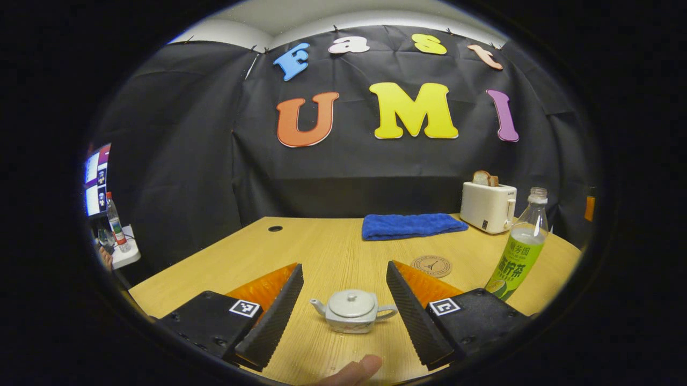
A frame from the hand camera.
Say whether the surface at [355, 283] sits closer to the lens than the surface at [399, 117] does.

Yes.

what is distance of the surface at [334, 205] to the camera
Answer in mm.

The depth is 654 millimeters.

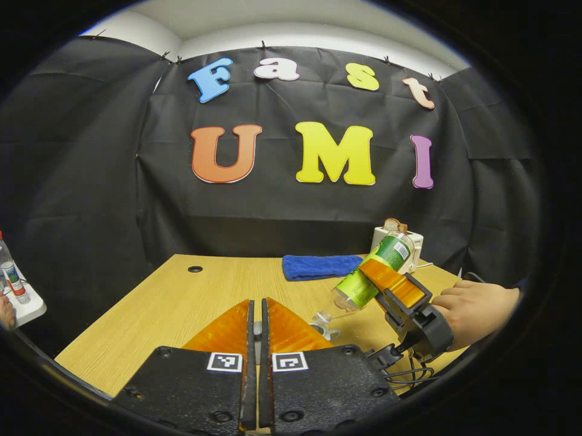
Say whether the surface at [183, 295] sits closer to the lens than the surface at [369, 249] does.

Yes.

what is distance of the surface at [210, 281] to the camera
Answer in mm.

The depth is 504 millimeters.

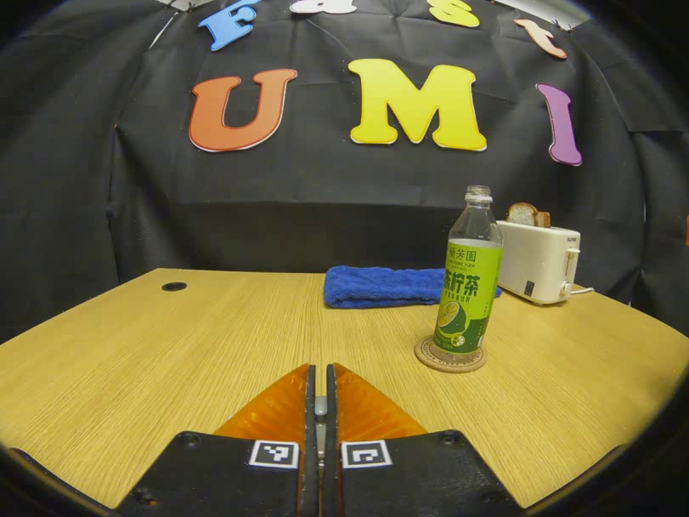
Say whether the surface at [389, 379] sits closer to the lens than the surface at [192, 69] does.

Yes.

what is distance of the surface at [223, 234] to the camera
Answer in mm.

The depth is 588 millimeters.

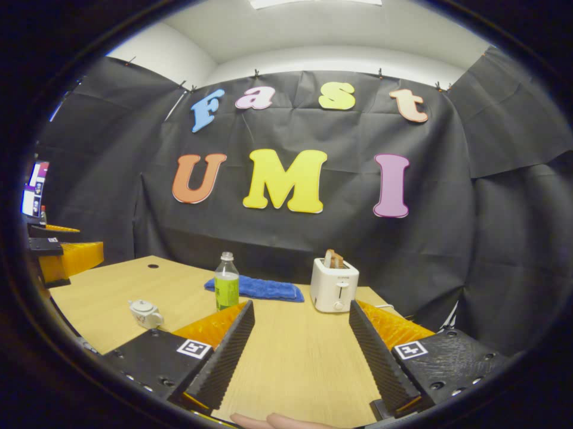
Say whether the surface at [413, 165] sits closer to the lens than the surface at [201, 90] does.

Yes.

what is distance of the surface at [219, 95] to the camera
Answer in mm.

The depth is 1081 millimeters.

